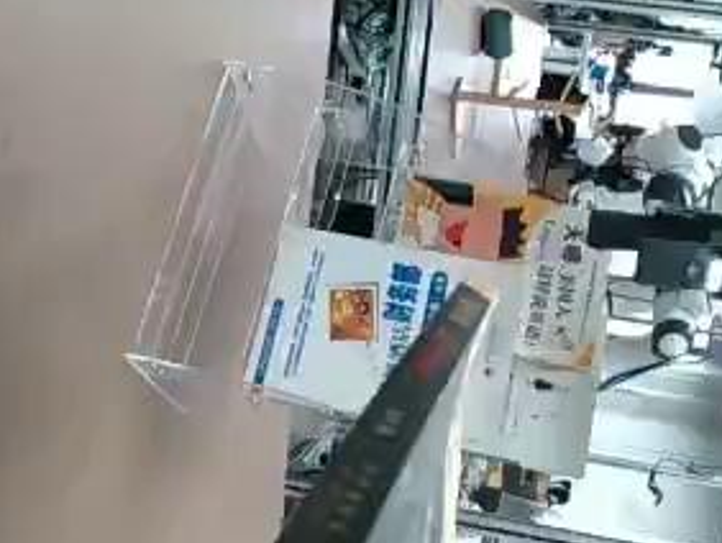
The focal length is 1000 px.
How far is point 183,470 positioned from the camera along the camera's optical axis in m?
1.024

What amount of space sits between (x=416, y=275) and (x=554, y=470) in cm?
22.2

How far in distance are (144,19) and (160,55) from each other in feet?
0.130

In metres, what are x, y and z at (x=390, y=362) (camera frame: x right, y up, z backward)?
(0.028, -0.085, -0.917)

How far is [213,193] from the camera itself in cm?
100.9

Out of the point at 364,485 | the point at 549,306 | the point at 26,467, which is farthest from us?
the point at 549,306

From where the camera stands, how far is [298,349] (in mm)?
917

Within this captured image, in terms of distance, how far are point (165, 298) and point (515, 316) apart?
1.088 ft

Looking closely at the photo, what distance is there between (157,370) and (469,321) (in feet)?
2.430

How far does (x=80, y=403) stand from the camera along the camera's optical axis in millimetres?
801

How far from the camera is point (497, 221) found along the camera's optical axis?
3.276 ft

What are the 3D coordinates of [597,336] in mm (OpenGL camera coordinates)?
(229, -64, -953)

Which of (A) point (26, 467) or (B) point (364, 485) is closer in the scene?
(B) point (364, 485)

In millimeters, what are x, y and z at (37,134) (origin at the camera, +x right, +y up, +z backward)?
(-220, 92, -693)

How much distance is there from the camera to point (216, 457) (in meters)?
1.123

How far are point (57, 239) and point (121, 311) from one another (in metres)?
0.129

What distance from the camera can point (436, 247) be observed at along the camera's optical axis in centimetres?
98.4

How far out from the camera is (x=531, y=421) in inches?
36.14

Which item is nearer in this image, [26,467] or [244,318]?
[26,467]

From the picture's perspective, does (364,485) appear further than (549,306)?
No

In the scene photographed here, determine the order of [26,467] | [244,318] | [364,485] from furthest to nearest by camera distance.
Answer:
[244,318]
[26,467]
[364,485]

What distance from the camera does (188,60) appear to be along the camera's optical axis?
909 millimetres
